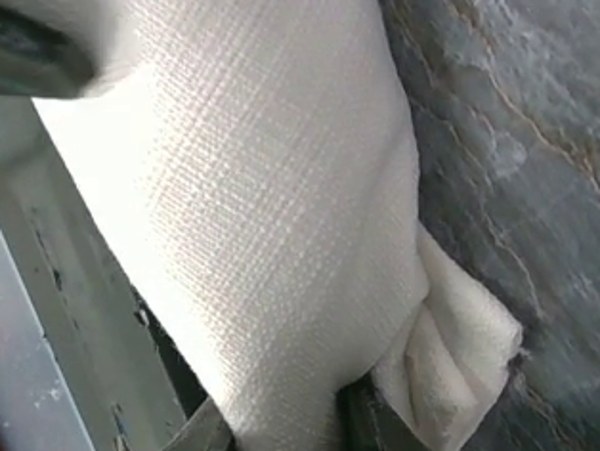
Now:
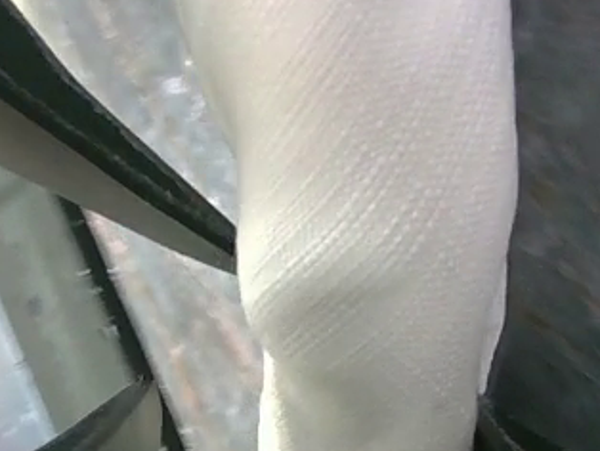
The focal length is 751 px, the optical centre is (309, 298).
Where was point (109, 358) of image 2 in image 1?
[147, 344]
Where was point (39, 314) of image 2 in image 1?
[62, 288]
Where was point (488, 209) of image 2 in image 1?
moved
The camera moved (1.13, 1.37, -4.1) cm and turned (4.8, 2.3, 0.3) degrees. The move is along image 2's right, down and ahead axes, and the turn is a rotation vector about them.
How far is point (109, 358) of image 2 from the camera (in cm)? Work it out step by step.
In image 1: (147, 344)
Lens distortion: small
With the camera's turn undone = (147, 344) rotated by (-4.8, -2.3, -0.3) degrees = (114, 409)
Parallax in y = 409 - 358 = 51 px
Pixels from centre = 409 - 298 = 111 px
Depth = (focal length * move down - pixels from centre * move ahead) / parallax = (751 * 1.37 - 111 * (-4.1)) / 51 = (1028.87 - (-455.1)) / 51 = 1483.97 / 51 = 29.1 cm
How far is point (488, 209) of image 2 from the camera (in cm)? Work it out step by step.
In image 1: it moved, so can't triangulate
Depth: about 10.1 cm
